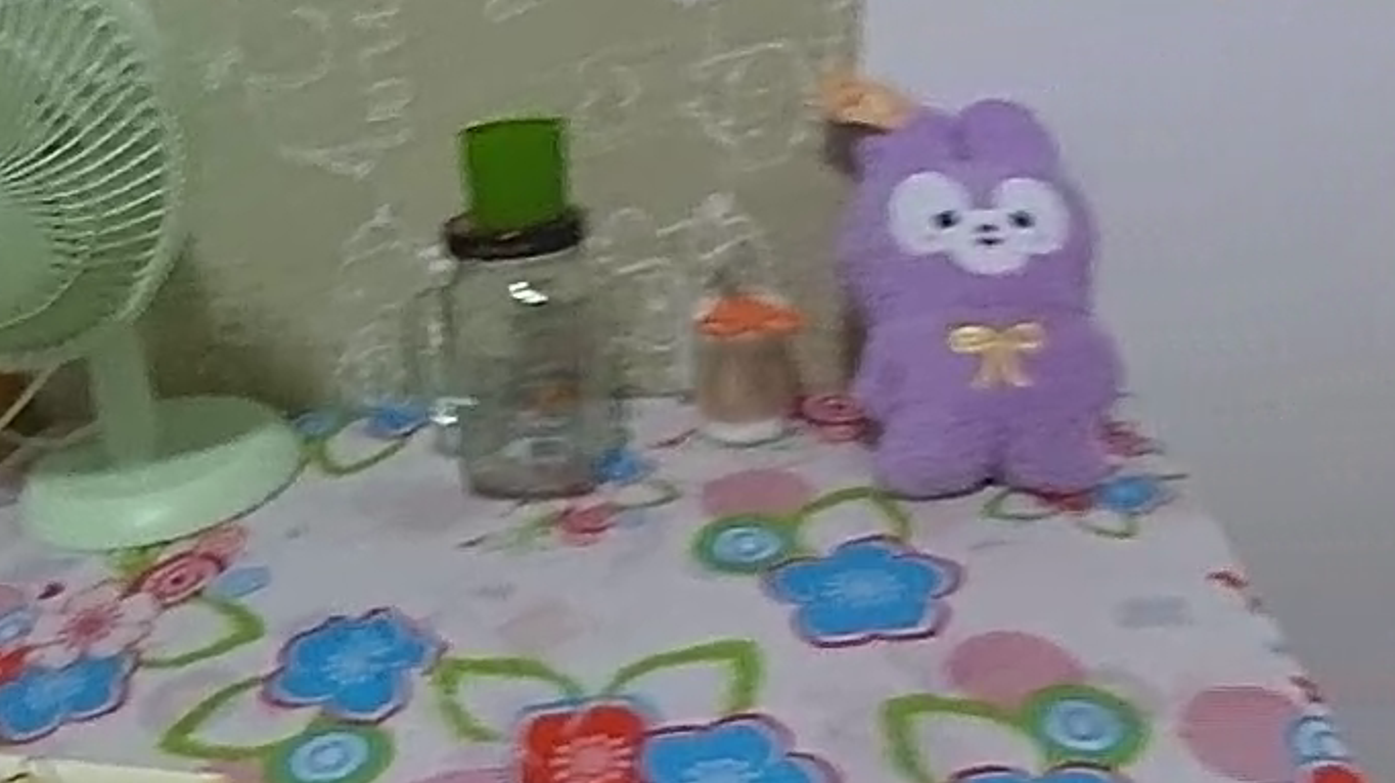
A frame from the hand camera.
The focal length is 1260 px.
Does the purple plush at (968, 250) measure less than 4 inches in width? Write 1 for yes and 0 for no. 0
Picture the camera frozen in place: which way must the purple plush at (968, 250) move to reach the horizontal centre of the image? left
